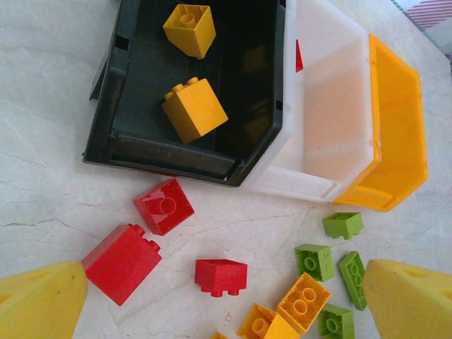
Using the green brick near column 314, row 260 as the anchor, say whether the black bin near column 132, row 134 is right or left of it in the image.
left

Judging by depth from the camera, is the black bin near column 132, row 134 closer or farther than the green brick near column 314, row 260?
closer

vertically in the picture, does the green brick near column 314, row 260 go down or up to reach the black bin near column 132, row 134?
up

